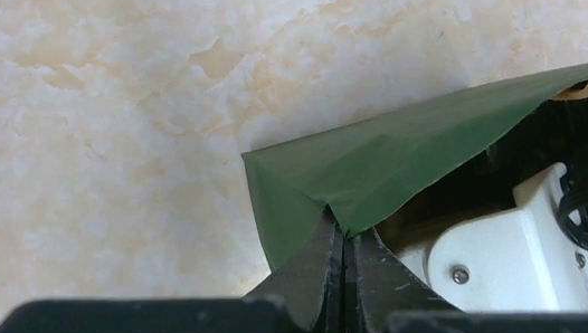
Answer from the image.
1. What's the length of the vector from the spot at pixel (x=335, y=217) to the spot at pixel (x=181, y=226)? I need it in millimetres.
280
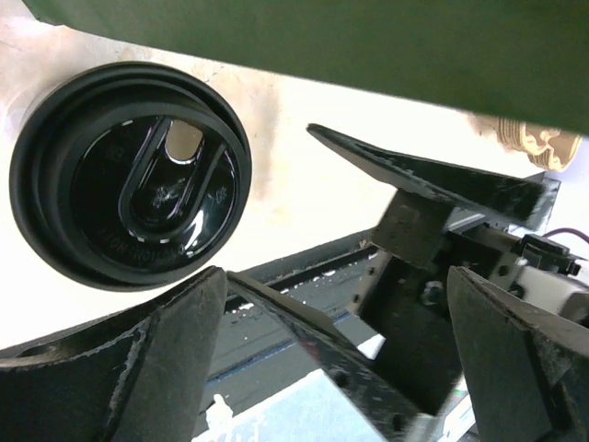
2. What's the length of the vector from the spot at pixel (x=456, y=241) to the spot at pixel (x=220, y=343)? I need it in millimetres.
216
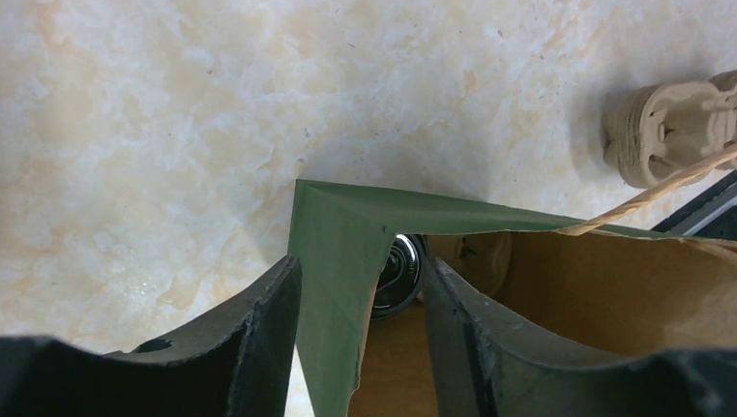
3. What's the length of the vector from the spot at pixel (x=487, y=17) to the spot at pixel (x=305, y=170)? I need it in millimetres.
240
